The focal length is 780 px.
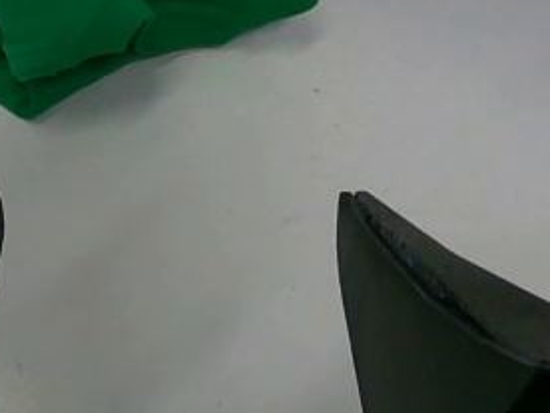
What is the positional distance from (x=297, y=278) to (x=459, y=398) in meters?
0.292

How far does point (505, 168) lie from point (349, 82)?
0.095 metres

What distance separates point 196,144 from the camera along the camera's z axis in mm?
392

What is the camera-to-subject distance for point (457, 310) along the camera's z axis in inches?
3.66

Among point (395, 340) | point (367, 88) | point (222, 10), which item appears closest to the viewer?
point (395, 340)

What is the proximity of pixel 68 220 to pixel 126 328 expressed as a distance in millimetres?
57

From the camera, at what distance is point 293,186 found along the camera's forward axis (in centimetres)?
39.8

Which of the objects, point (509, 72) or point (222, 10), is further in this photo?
point (509, 72)

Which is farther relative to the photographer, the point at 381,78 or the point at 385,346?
the point at 381,78

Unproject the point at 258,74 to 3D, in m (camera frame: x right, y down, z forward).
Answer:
(-0.009, -0.071, 0.417)

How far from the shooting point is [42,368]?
1.096 feet

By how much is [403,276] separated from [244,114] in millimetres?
304

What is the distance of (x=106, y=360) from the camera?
342 millimetres

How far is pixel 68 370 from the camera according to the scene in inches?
13.25

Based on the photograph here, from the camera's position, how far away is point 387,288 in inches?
4.70

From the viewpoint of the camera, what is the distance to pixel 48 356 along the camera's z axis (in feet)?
1.103

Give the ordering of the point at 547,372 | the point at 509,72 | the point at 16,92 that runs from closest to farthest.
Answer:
the point at 547,372 → the point at 16,92 → the point at 509,72

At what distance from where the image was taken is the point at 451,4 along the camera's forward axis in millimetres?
472

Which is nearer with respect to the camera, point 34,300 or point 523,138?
point 34,300

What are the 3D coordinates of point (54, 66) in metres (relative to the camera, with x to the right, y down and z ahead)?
(-0.098, -0.062, 0.337)

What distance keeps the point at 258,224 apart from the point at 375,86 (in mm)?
110

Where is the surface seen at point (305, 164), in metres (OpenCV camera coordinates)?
(0.015, -0.022, 0.405)

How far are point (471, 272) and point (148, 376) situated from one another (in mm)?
261
